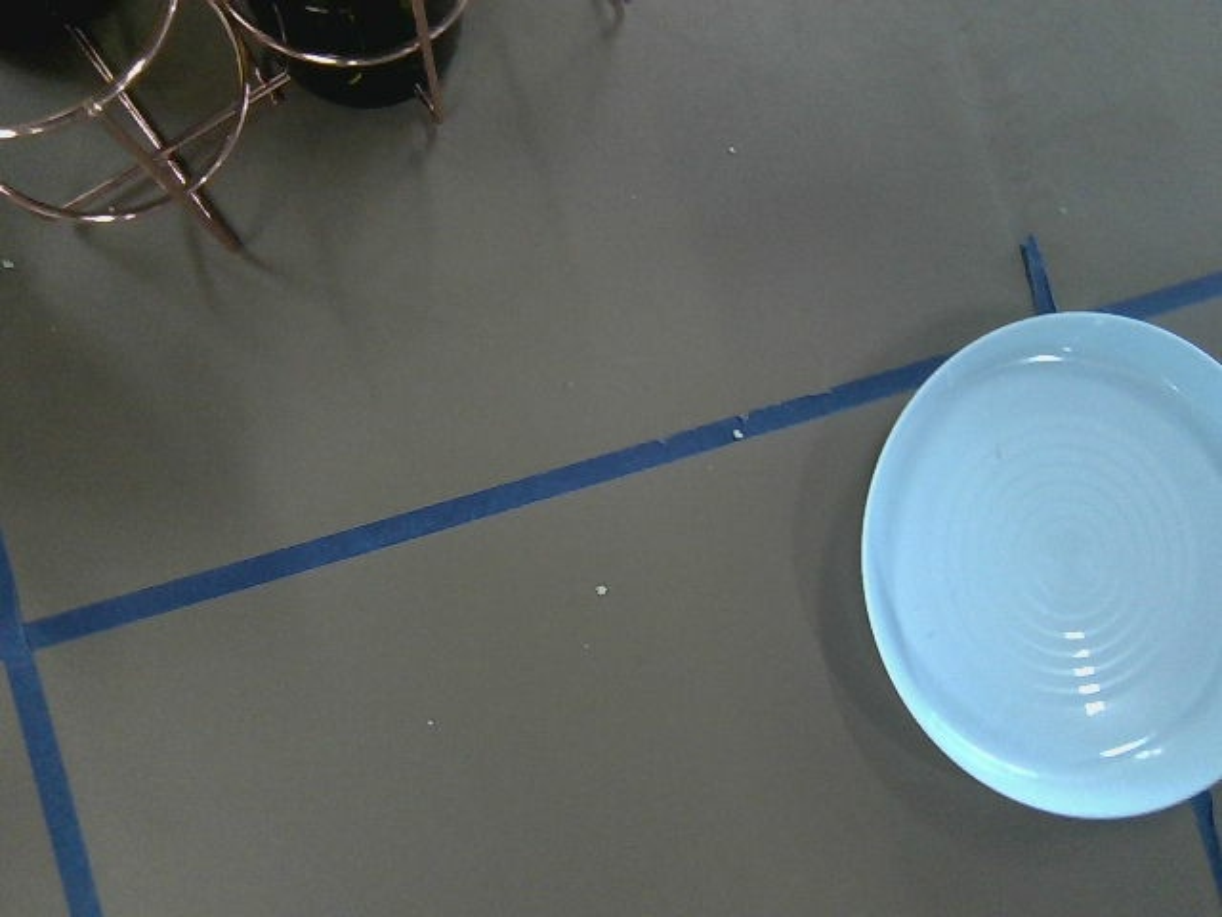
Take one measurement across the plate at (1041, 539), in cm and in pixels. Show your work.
Physical size ≈ 18.4 cm
Opposite edges: (1042, 316), (1042, 809)
Size in the image = 809 − 316 = 493 px
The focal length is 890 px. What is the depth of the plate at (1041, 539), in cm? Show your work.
Distance = focal length × physical size / size in the image = 890 × 18.4 / 493 = 33.2 cm
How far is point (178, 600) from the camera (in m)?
0.307
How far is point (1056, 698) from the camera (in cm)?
34.0
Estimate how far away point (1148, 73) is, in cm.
37.0
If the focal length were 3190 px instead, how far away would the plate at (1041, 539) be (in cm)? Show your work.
Distance = focal length × physical size / size in the image = 3190 × 18.4 / 493 = 119.1 cm
